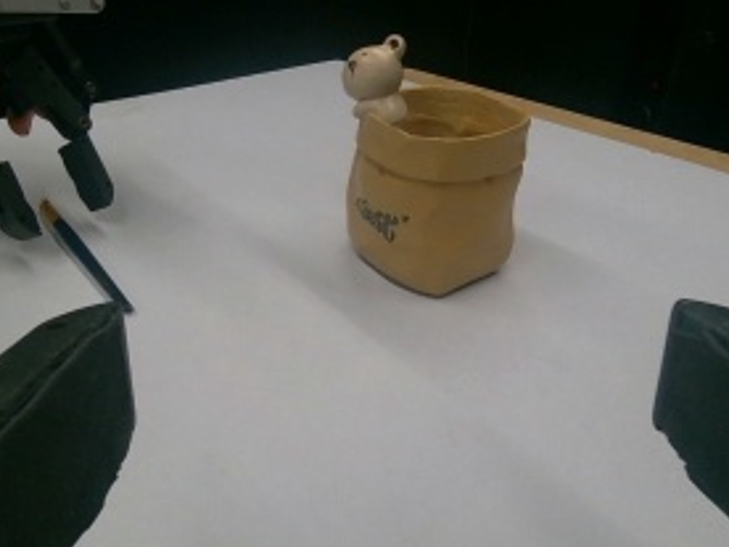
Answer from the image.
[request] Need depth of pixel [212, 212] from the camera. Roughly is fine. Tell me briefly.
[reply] 13 inches.
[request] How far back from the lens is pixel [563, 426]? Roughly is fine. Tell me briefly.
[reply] Close to 8 inches.
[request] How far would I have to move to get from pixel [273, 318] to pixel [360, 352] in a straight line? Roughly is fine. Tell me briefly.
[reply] roughly 2 inches
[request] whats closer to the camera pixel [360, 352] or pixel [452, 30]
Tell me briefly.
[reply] Pixel [360, 352], it seems.
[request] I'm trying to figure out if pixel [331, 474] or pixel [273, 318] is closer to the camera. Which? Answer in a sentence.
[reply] Pixel [331, 474] is closest.
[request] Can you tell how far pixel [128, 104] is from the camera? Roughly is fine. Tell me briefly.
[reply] About 21 inches from the camera.
